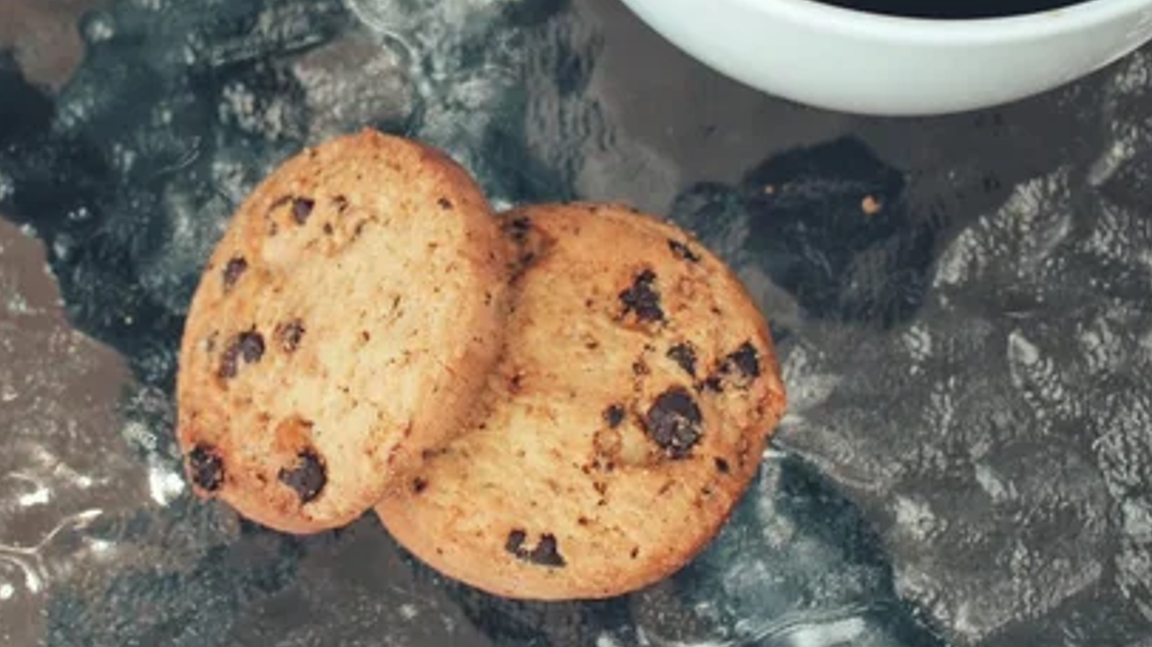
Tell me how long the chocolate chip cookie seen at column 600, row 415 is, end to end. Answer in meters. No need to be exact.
0.05
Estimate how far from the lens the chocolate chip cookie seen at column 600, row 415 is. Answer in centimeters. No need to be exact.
36
